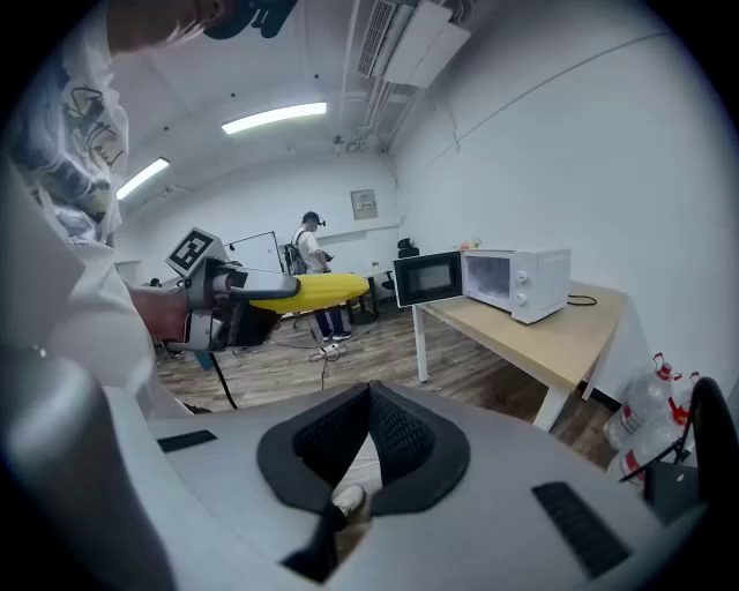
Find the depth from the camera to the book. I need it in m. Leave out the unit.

no book in this image

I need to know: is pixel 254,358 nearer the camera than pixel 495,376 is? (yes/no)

no

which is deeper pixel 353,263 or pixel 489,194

pixel 353,263

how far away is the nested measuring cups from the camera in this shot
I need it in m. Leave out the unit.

no nested measuring cups in view

